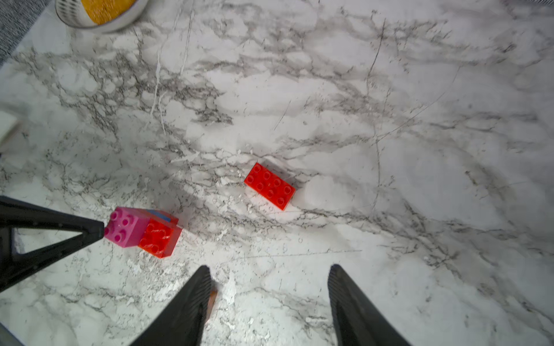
the pink brick lateral offset:
6.2 inches left
